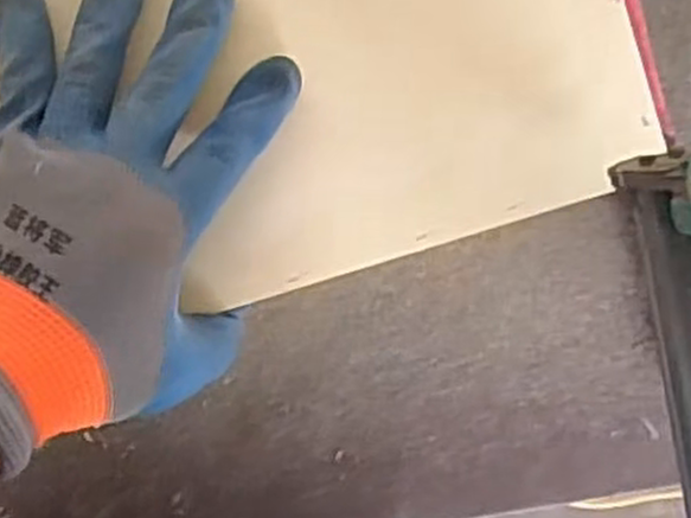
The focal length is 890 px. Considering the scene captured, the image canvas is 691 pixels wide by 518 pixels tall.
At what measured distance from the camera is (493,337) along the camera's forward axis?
54.1cm

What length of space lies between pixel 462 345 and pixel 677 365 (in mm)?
164

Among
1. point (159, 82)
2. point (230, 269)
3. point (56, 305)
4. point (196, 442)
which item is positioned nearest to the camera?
point (56, 305)

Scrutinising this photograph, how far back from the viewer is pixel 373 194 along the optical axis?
0.393m

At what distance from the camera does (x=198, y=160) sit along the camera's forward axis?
34.0 cm

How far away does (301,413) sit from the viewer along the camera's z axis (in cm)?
51.3

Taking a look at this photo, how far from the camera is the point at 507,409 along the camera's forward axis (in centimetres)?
54.8

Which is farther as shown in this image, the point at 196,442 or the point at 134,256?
the point at 196,442

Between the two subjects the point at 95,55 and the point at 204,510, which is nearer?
the point at 95,55

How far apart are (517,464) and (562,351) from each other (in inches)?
2.84

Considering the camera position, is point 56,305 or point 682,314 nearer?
point 56,305

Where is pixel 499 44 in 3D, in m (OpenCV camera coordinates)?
(0.067, -0.095, 0.400)

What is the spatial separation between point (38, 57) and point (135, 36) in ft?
0.138

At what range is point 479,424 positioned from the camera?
54.4 centimetres

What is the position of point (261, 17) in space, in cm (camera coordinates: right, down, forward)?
(-3.6, -10.3, 37.5)

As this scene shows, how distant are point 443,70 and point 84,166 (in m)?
0.169

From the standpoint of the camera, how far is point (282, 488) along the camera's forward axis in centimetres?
51.4

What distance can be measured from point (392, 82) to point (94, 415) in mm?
190

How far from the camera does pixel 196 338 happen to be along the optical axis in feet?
1.154

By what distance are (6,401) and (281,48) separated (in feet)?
0.607

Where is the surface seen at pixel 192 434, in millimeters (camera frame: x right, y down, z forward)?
(-87, 99, 499)

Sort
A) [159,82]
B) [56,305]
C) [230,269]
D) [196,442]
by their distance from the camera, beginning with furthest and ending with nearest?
[196,442], [230,269], [159,82], [56,305]

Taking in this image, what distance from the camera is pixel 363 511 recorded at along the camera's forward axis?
528 mm
